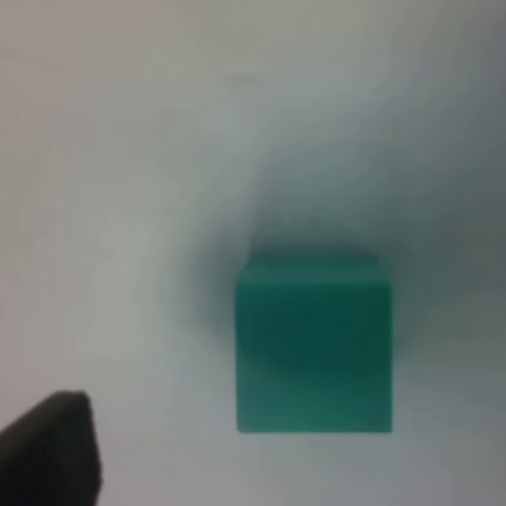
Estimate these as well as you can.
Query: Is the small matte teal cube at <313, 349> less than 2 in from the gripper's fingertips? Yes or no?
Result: Yes
